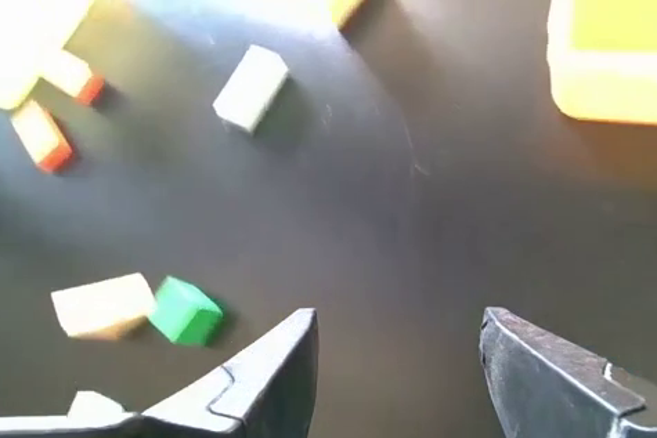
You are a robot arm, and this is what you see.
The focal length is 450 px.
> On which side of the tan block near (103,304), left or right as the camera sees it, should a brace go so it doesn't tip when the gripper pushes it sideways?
left
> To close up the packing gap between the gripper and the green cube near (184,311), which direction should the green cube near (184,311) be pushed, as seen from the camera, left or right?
right
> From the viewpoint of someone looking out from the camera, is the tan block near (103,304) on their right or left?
left
